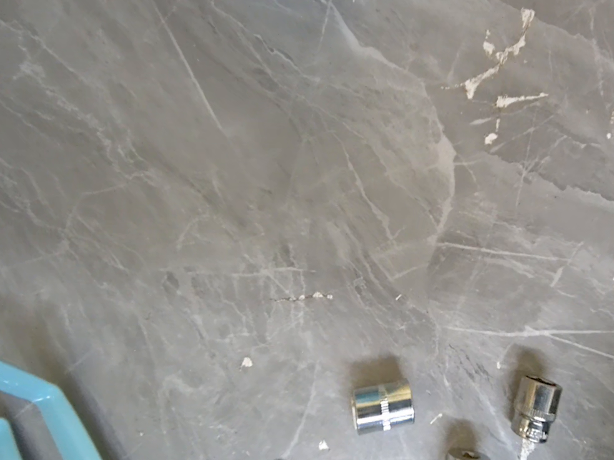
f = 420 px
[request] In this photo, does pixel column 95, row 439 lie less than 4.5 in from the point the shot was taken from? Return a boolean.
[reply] false
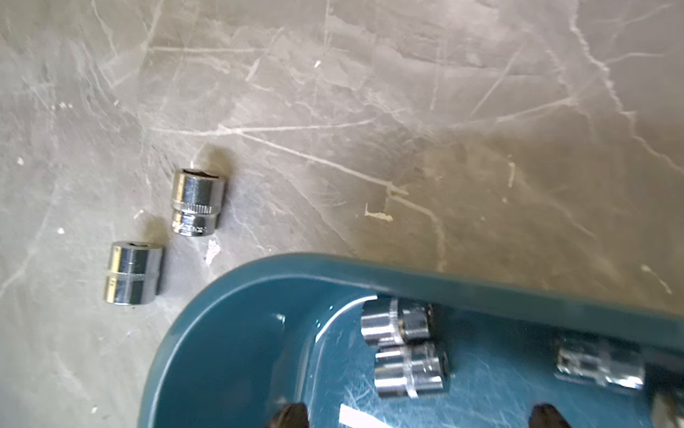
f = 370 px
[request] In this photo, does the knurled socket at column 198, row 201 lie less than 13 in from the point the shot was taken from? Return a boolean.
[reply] true
